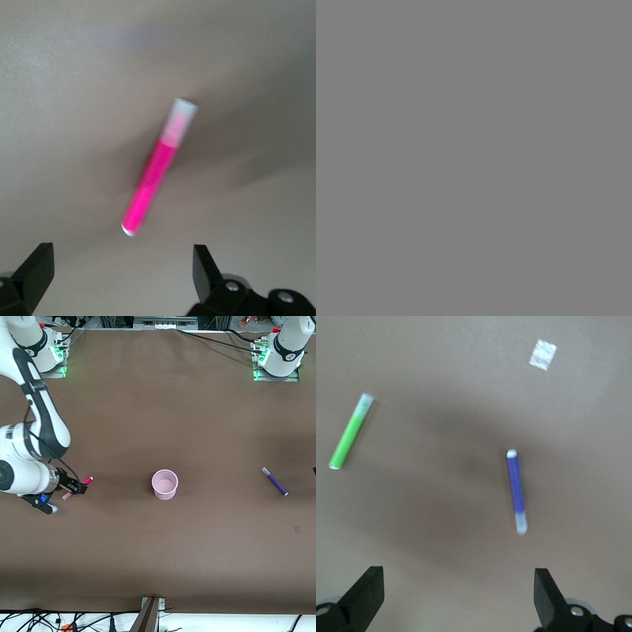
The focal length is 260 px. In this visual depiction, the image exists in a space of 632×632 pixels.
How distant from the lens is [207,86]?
18.9 centimetres

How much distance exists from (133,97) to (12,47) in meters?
0.093

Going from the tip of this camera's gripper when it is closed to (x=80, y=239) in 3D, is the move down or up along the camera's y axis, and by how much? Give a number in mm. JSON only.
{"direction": "down", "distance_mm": 21}

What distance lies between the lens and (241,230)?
24.4 centimetres

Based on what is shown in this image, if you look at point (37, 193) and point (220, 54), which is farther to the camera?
point (37, 193)

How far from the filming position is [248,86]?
189 millimetres

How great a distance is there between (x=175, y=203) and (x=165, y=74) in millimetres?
111

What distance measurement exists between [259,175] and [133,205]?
11.2 centimetres

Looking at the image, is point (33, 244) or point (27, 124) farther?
point (33, 244)

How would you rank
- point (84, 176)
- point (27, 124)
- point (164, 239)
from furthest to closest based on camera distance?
point (164, 239)
point (84, 176)
point (27, 124)

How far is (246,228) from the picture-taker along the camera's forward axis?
242mm

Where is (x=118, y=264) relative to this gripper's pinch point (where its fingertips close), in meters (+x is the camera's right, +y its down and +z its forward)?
(-0.020, 0.050, 0.098)

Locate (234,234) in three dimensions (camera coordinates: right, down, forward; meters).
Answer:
(0.072, 0.072, 0.245)

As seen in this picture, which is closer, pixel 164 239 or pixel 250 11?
pixel 250 11

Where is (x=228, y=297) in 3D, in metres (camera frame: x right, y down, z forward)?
(0.028, 0.055, 0.101)

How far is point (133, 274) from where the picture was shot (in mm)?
266

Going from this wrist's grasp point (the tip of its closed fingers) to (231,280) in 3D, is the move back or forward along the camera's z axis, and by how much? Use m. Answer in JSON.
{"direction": "back", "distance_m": 0.051}

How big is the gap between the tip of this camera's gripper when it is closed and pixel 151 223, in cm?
7.8

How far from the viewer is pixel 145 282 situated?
0.270 m

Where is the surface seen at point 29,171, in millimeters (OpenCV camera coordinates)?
(-112, 12, 216)

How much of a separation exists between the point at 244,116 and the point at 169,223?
0.116m

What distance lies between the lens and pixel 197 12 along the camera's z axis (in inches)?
6.65

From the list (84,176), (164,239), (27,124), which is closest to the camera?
(27,124)

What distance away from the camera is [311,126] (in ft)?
0.662

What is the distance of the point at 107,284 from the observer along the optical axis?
10.70 inches

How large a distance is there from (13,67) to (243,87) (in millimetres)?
169

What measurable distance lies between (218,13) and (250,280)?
0.823 ft
